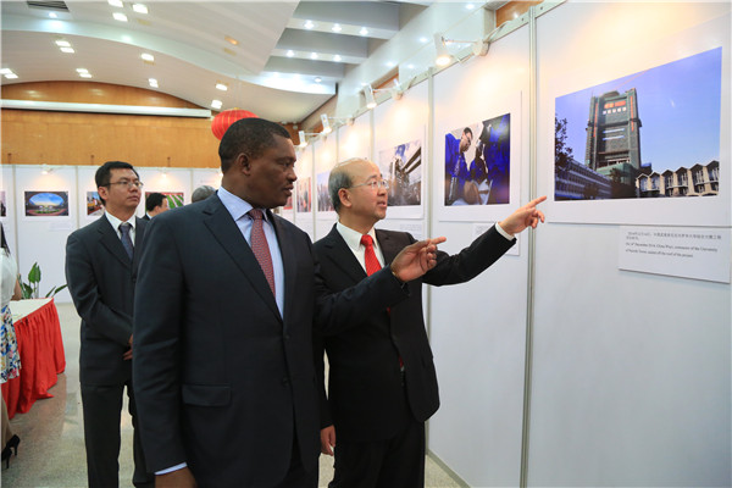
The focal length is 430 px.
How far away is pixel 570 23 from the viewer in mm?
2074

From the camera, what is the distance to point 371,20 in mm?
6410

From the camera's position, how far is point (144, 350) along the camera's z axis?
4.10ft

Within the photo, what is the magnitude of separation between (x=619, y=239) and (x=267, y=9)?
590cm

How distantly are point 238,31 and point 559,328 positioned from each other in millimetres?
7223

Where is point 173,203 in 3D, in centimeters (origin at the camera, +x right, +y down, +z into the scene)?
(-432, -92, 968)

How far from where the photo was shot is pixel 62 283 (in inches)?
392

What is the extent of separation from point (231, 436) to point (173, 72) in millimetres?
10585

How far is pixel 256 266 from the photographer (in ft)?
4.38

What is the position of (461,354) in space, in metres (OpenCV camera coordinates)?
(0.66, 0.76, 2.96)

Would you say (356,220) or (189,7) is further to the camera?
(189,7)

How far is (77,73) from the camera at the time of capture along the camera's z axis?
1101 cm

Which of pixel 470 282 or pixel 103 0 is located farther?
pixel 103 0

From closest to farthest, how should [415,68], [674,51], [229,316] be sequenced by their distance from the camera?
[229,316], [674,51], [415,68]

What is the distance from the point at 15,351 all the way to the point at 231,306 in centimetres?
266

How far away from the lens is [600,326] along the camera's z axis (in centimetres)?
198

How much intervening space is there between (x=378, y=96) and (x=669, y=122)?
112 inches

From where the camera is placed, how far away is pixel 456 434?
9.77ft

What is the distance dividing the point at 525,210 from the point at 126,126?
1268cm

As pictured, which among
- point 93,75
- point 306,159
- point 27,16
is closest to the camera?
point 306,159

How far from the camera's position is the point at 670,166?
65.2 inches

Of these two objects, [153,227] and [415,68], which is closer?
[153,227]

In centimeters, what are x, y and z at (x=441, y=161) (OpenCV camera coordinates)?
(55, -60, 314)
